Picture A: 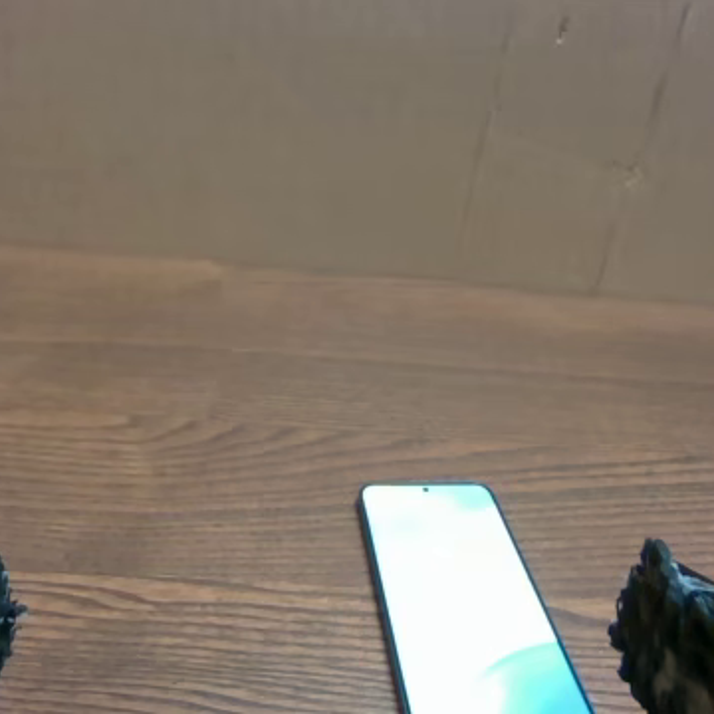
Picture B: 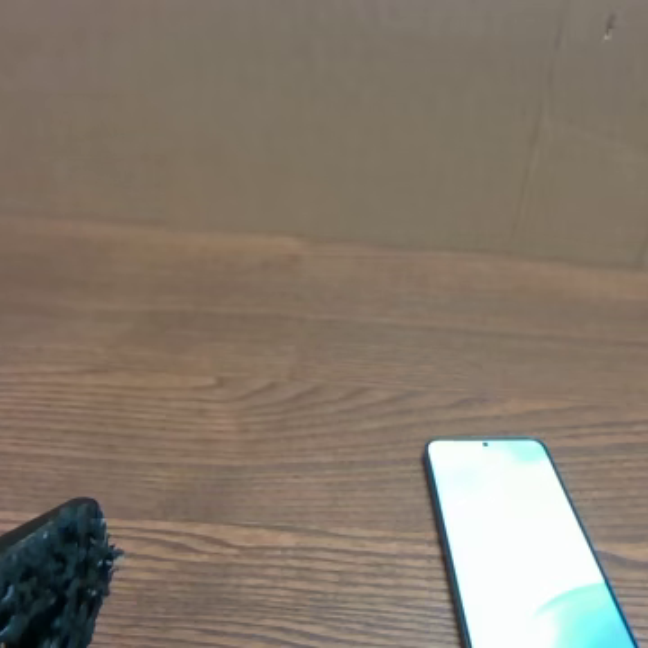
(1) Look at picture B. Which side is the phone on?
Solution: right
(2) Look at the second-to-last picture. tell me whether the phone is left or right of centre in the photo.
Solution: right
